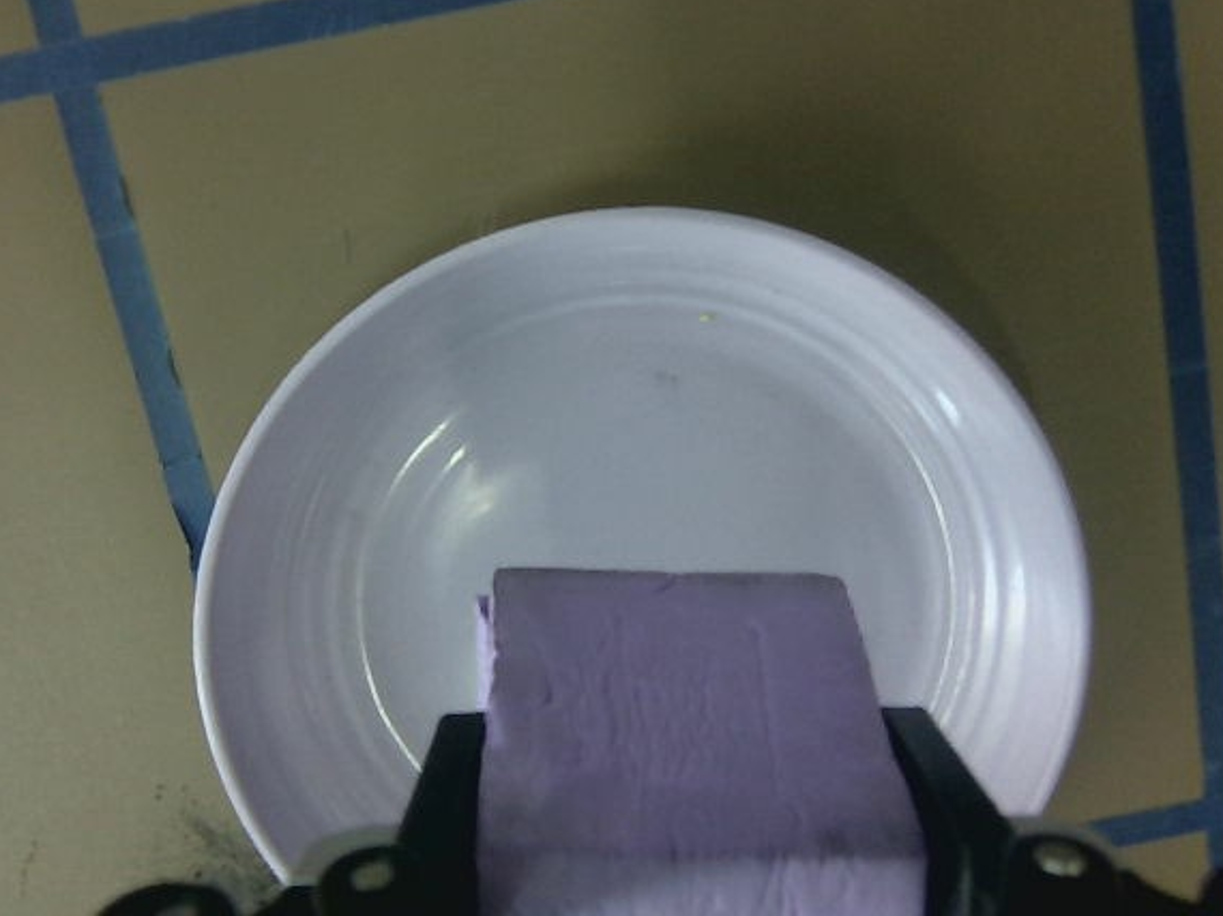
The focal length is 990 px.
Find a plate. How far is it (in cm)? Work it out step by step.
Position in the image: (640, 382)
Edges: (202, 566), (1068, 489)
Size in the image = √((1068 − 202)² + (566 − 489)²) = 869 px
Actual size ≈ 19.1 cm
Distance from the camera = focal length × actual size / size in the image = 990 × 19.1 / 869 = 21.8 cm
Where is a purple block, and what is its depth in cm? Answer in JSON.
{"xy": [681, 713], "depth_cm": 13.5}
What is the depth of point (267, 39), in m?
0.220
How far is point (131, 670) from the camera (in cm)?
24.5
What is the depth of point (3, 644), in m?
0.243
